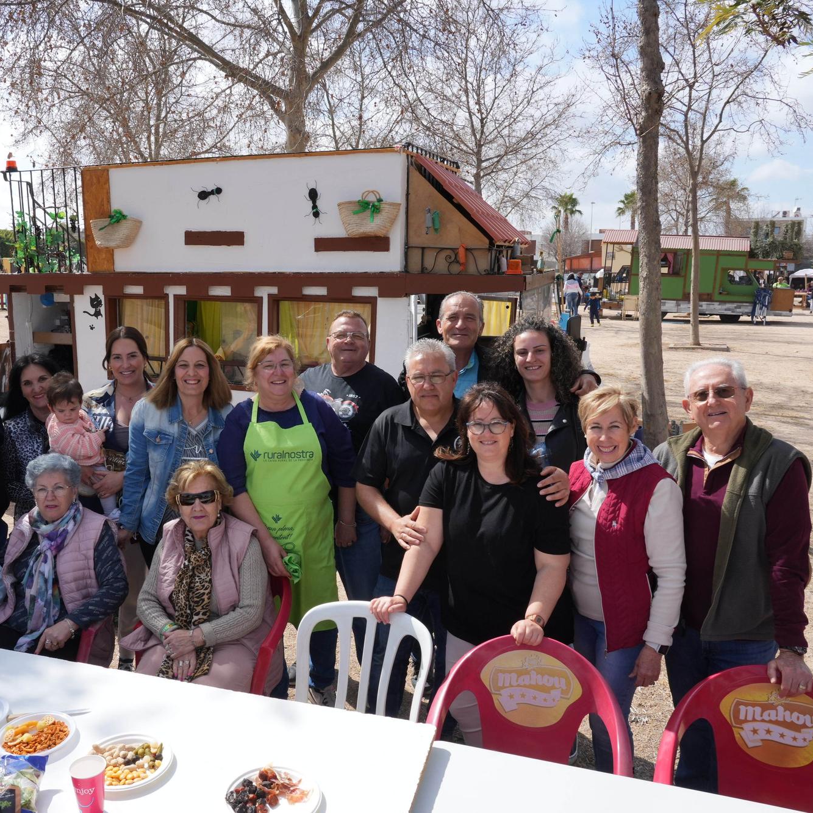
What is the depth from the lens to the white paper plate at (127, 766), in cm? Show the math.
Edge pixels: (91, 751), (173, 751)
Physical size across the line of sight ≈ 24.0 cm
Size in pixels = 173 − 91 = 82 px
Focal length ≈ 710 px
Depth = focal length × physical size ÷ size in pixels = 710 × 24.0 ÷ 82 = 207.8 cm
